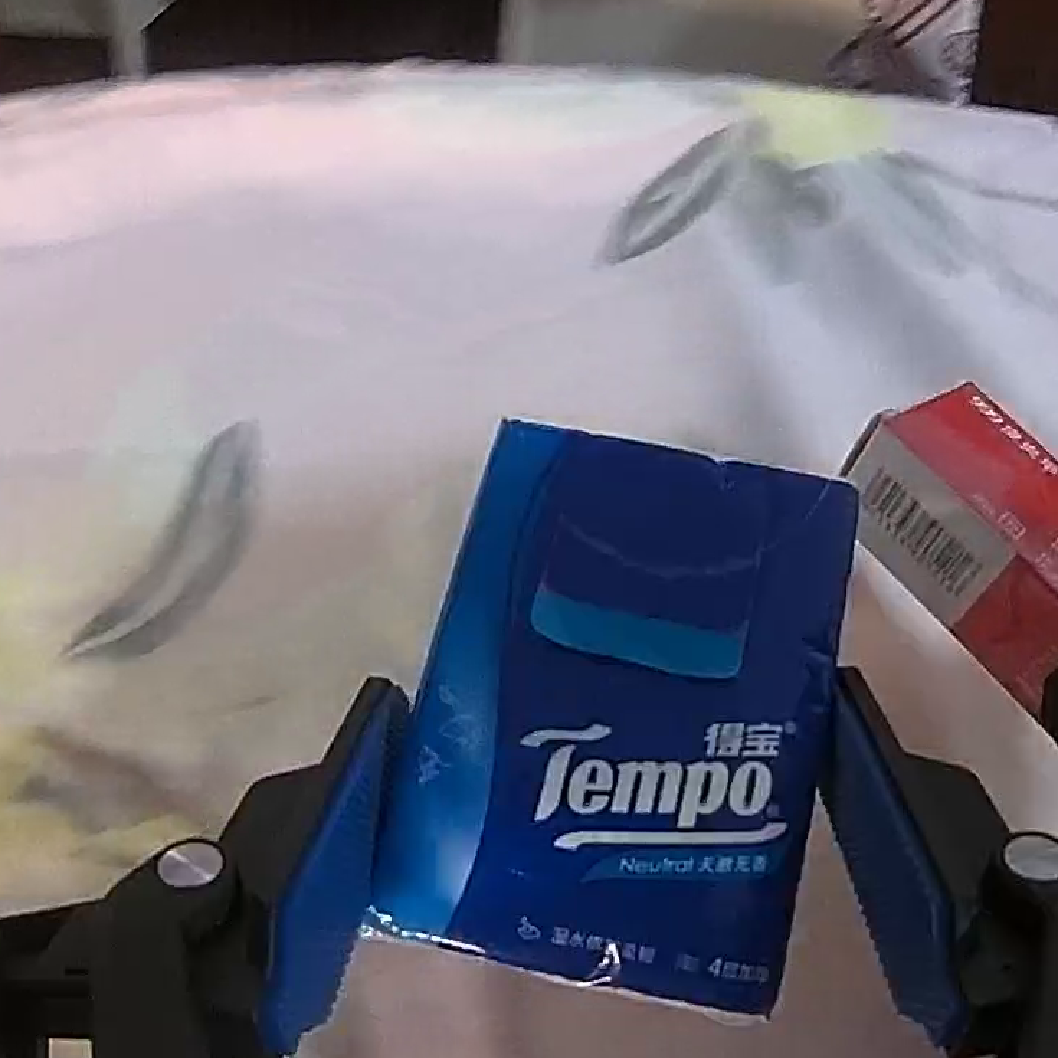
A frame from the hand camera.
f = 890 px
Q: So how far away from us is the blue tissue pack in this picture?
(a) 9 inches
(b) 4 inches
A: (b) 4 inches
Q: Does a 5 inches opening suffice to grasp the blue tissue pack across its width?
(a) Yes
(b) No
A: (a) Yes
